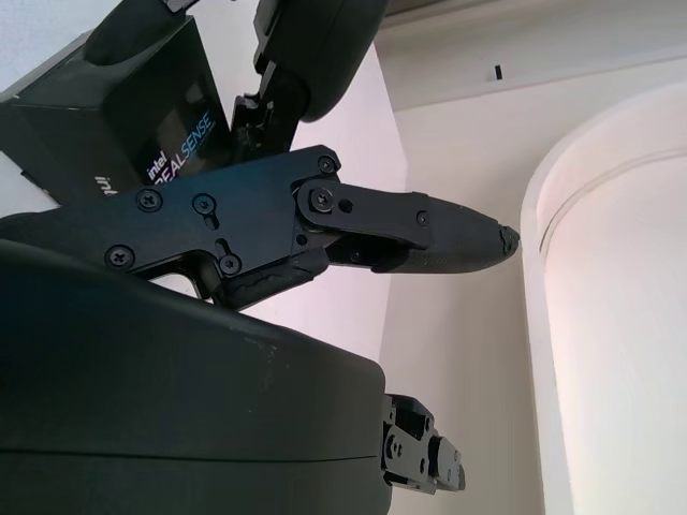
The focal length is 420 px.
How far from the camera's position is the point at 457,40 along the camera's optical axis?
5.149 feet

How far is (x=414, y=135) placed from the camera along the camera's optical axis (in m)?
1.325

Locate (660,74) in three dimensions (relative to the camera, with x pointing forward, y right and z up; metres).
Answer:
(1.155, 0.852, 0.509)

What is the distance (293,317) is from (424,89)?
123.8cm

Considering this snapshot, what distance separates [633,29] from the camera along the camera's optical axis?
1296mm

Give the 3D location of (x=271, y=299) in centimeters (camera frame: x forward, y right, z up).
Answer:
(43.3, -8.3, -4.2)

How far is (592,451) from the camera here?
76.7 cm

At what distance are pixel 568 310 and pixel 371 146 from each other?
55.8 centimetres

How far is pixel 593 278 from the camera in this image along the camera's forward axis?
0.930 metres

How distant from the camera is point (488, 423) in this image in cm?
86.5

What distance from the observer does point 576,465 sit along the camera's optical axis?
76.4 cm

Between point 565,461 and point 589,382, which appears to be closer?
point 565,461

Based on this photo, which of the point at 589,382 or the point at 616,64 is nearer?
the point at 589,382

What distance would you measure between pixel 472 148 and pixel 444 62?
0.496 m

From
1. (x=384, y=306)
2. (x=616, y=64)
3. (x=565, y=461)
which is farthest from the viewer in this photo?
(x=616, y=64)

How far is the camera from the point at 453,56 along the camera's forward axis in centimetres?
152.8

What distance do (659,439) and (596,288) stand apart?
1.018 ft
